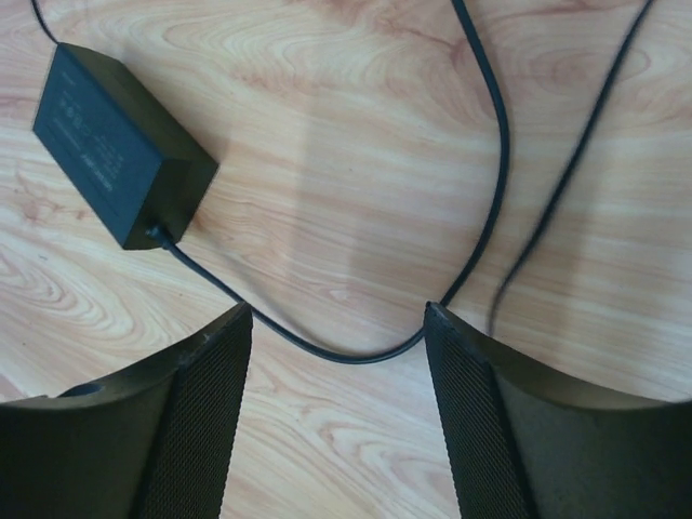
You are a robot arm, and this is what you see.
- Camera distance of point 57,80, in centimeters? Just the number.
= 22.8
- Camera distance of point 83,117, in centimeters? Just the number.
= 22.0
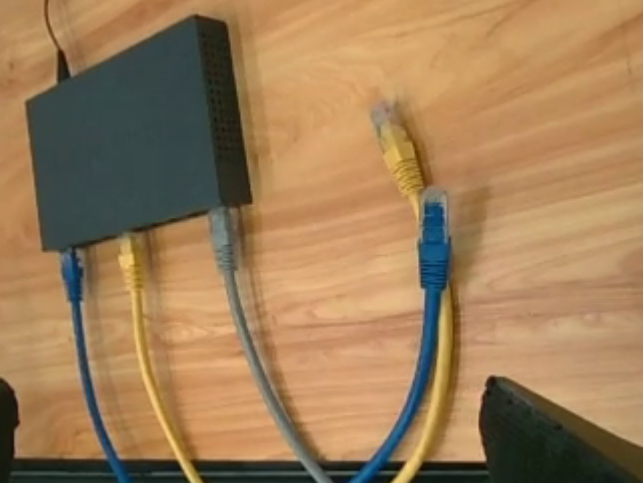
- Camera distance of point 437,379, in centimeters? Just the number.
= 34.6
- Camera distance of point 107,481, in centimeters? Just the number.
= 49.1
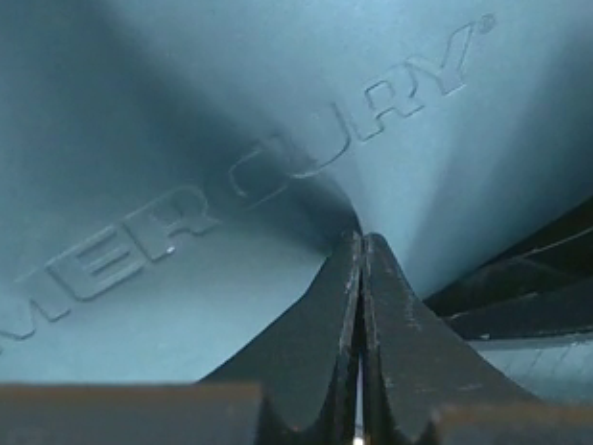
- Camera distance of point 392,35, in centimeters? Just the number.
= 12.8
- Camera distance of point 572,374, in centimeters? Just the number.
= 15.2
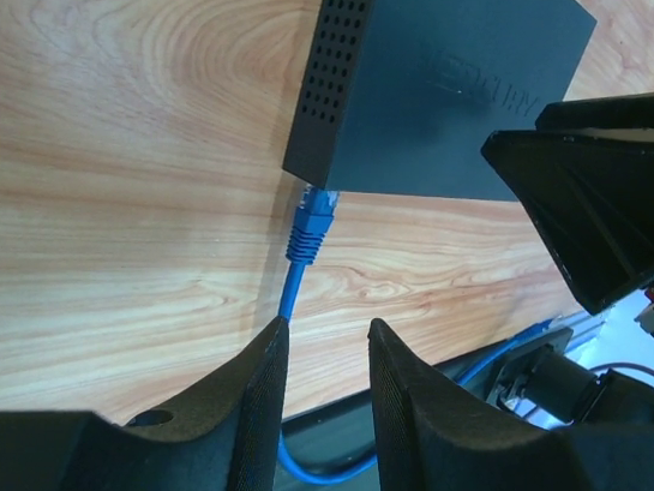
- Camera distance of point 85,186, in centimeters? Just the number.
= 13.4
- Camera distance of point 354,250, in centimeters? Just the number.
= 23.0
